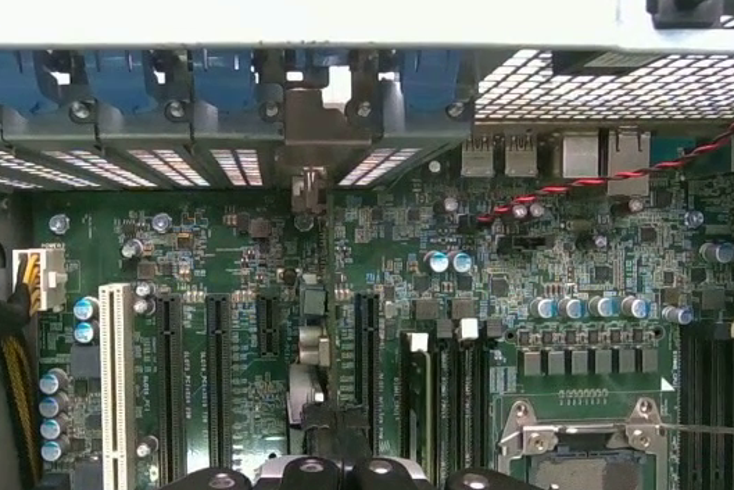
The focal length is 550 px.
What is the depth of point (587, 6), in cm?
8.0
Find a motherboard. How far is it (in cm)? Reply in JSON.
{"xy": [511, 340], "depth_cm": 23.4}
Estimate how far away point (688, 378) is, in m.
0.237
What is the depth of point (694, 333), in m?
0.234
